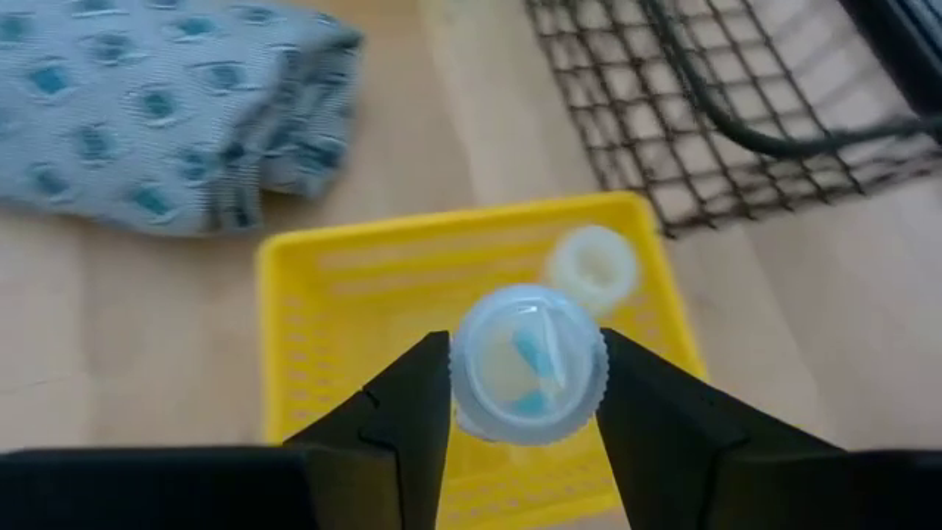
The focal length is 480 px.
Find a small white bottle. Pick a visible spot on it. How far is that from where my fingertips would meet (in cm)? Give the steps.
Where the fingertips would meet: pixel (518, 348), depth ≈ 10.9 cm
Small white bottle: pixel (526, 365), depth ≈ 8.8 cm
Ahead = object depth - fingertip depth = 8.8 - 10.9 = -2.1 cm
Right of the fingertips ≈ -0.1 cm
Down from the fingertips ≈ 0.0 cm
Total distance = √(ahead² + right² + down²) = √((-2.1)² + (-0.1)² + 0.0²) = 2.1 cm
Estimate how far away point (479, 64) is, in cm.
29.0
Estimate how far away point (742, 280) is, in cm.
24.9
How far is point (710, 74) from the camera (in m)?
0.300
